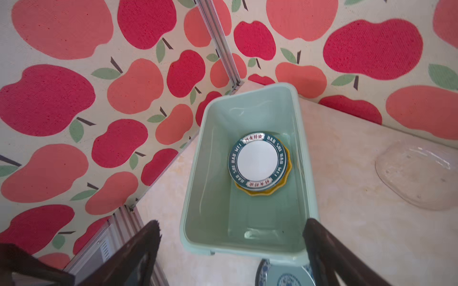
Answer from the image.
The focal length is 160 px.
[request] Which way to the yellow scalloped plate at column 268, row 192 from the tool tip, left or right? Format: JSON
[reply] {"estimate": "right"}
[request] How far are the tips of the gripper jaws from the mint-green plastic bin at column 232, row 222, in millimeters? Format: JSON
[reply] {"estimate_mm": 420}
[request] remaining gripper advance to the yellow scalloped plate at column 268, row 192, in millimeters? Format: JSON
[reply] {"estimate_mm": 278}
